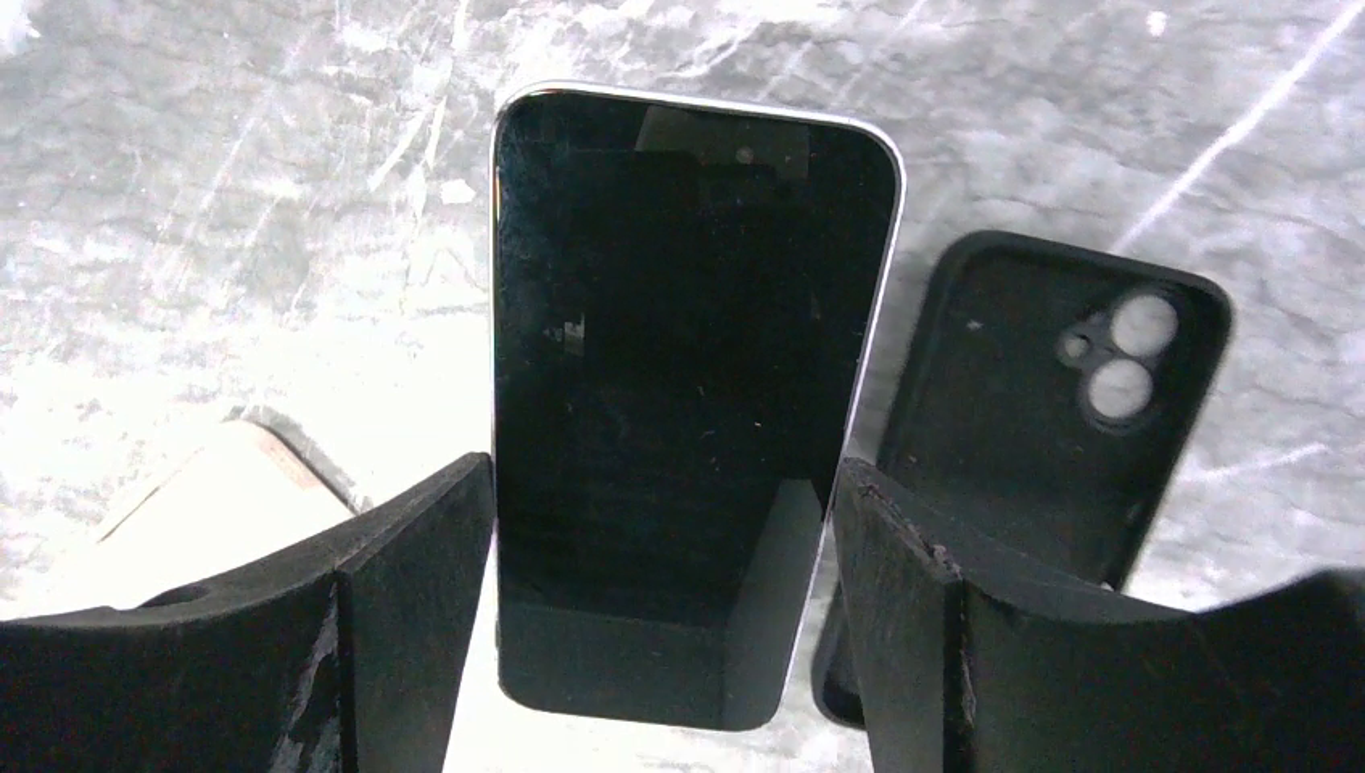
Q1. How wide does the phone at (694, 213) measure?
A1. My estimate is 7.2cm.

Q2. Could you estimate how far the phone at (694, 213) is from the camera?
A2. About 12.7cm from the camera.

